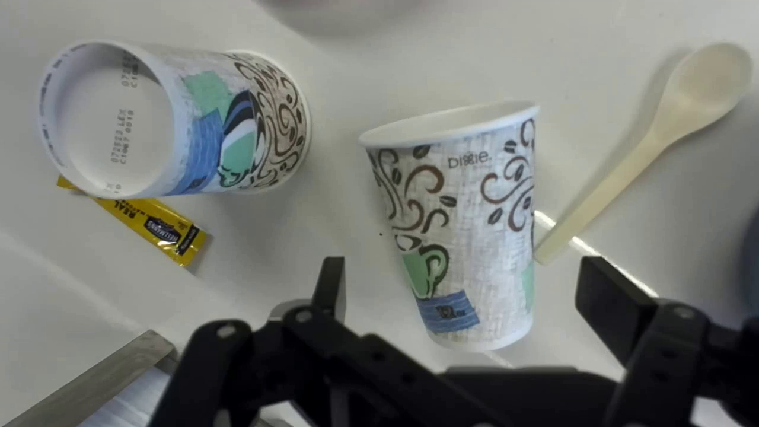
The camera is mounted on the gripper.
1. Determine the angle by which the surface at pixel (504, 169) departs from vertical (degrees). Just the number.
57
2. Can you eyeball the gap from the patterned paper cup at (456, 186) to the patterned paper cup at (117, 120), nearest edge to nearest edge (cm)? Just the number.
3.7
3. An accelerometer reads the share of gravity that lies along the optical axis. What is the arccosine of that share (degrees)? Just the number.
15
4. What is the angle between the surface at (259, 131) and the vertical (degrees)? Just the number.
5
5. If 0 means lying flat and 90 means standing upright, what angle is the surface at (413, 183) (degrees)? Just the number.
31
